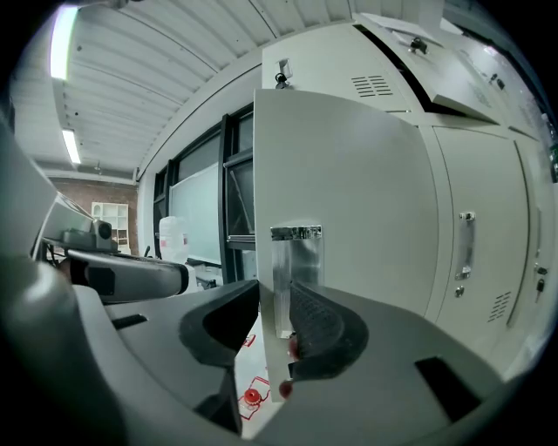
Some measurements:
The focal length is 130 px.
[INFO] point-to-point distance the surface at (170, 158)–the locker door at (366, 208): 3.2 metres
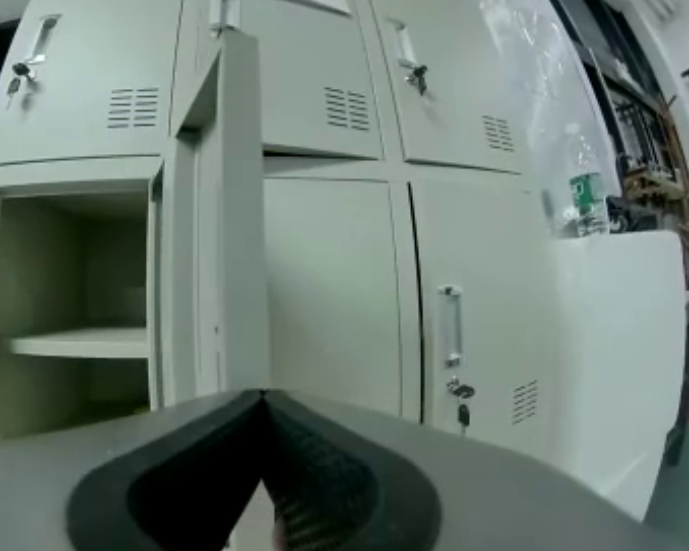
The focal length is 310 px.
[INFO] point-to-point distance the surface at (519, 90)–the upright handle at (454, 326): 0.5 metres
